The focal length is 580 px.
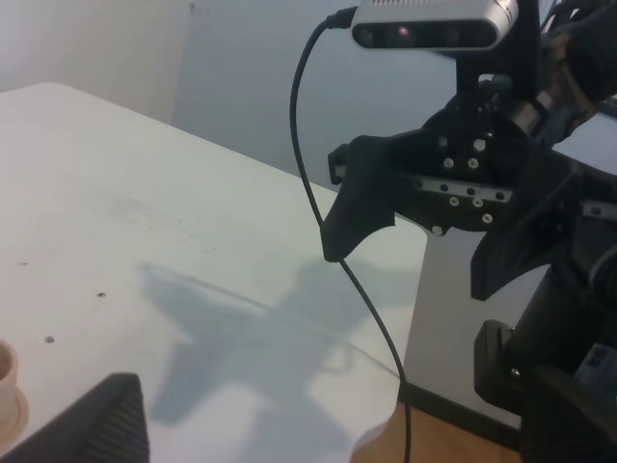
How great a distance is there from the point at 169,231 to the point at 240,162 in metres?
0.246

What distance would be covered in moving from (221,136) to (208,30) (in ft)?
0.740

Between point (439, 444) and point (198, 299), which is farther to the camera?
point (439, 444)

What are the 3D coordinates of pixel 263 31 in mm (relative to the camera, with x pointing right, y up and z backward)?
(-89, 393, -1177)

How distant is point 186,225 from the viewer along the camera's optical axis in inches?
25.27

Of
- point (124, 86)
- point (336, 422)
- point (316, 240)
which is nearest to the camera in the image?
point (336, 422)

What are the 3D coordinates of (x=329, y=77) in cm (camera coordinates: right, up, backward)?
(4.2, 30.9, -120.4)

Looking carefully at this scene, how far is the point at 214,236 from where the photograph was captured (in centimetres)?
63.6

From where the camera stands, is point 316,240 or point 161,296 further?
point 316,240

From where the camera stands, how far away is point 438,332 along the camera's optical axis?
1.475m

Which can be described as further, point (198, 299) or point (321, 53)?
point (321, 53)

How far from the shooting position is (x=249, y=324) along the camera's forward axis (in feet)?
1.700

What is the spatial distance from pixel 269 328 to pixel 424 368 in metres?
1.111

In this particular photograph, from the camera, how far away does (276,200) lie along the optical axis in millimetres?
766

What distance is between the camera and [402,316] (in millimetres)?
600

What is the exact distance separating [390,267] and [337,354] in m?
0.194

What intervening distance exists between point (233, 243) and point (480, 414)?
1171mm

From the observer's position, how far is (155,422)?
0.398m

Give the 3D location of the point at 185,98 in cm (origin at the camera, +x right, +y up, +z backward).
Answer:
(-26.9, 28.4, -128.8)

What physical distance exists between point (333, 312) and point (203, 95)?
2.707ft

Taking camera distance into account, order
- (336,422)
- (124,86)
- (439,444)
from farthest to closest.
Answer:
1. (439,444)
2. (124,86)
3. (336,422)

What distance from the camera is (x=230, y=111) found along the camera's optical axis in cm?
127.2

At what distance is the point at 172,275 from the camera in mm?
551
